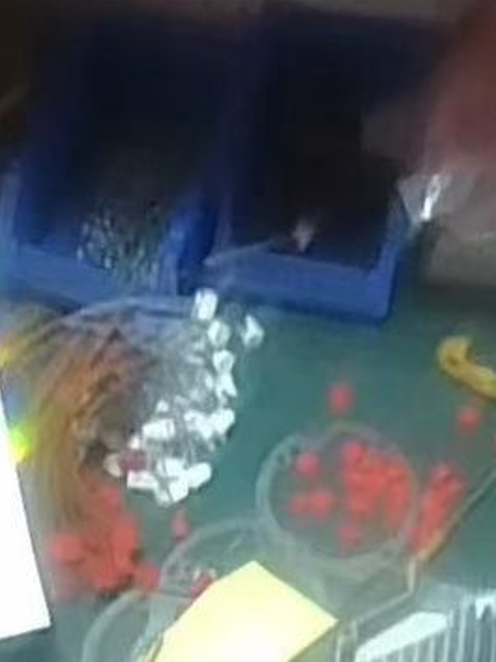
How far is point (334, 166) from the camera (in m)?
0.77
